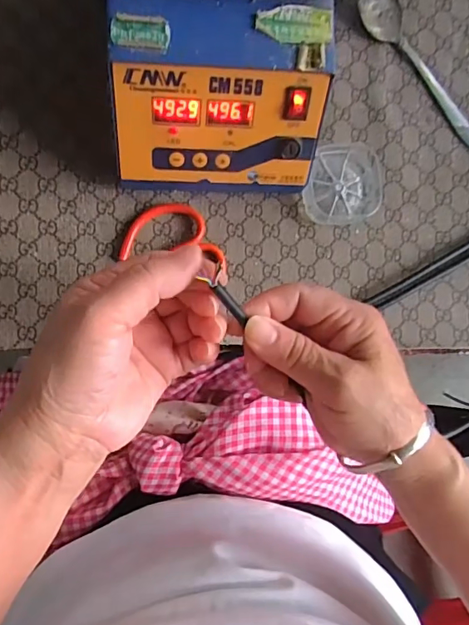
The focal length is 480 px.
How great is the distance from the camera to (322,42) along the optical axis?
0.30m

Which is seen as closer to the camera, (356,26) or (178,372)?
(178,372)

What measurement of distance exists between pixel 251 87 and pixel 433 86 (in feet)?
0.57

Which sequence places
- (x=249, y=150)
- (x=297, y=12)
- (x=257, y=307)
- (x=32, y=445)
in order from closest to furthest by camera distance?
(x=32, y=445) < (x=257, y=307) < (x=297, y=12) < (x=249, y=150)

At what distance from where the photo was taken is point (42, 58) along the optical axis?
0.35 m

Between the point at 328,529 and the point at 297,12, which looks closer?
the point at 297,12

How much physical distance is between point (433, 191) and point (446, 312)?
0.10 metres

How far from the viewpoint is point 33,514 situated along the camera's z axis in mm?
206

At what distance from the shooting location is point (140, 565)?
0.28 meters

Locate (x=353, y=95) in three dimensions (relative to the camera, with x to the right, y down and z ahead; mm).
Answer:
(92, -167, 388)

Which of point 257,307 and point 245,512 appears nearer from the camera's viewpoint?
point 257,307

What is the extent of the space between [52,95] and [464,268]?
1.104ft

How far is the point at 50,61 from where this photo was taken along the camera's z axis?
0.36m

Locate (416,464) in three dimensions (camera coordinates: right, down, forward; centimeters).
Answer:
(9.3, 7.8, 24.6)

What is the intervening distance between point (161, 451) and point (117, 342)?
17.0cm

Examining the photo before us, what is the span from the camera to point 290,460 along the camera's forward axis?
0.35 meters

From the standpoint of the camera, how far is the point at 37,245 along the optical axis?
0.35 metres

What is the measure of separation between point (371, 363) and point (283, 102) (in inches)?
7.02

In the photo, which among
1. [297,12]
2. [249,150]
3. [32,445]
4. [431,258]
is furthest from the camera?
[431,258]

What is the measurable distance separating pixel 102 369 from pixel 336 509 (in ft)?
0.87

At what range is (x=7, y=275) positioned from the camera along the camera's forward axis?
345 millimetres

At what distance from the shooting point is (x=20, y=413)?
19.5 centimetres

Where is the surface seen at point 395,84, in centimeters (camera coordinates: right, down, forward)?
(12.4, -17.6, 39.0)
